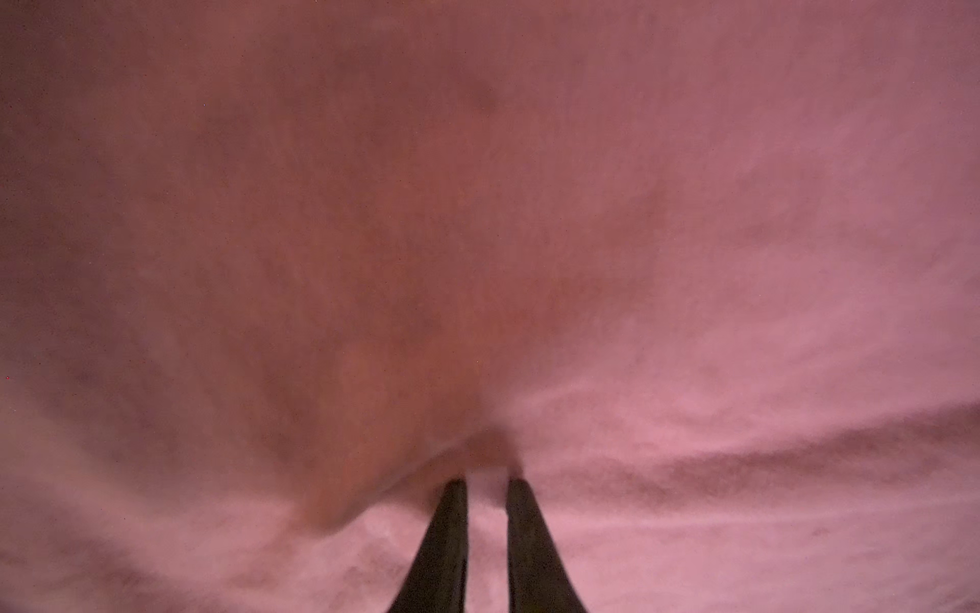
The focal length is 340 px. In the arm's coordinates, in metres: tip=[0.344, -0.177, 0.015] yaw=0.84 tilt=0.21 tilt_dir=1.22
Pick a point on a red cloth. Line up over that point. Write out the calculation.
Red cloth: at (530, 212)
Going straight down, the gripper lands at: (482, 491)
Error right in the picture ≈ 0.009 m
Error up in the picture ≈ 0.074 m
Picture right, in the arm's axes = (cos(yaw), sin(yaw)) = (cos(0.84), sin(0.84)) = (0.667, 0.745)
Picture up, in the arm's axes = (-sin(yaw), cos(yaw)) = (-0.745, 0.667)
Move = error right × picture right + error up × picture up = 0.009 × (0.667, 0.745) + 0.074 × (-0.745, 0.667) = (-0.049, 0.056) m
Goal = tip + move = (0.344, -0.177) + (-0.049, 0.056) = (0.295, -0.121) m
Distance to move = √((-0.049)² + 0.056²) = 0.074 m
Already lined up (within 0.02 m)? 0.074 ≥ 0.02, so no
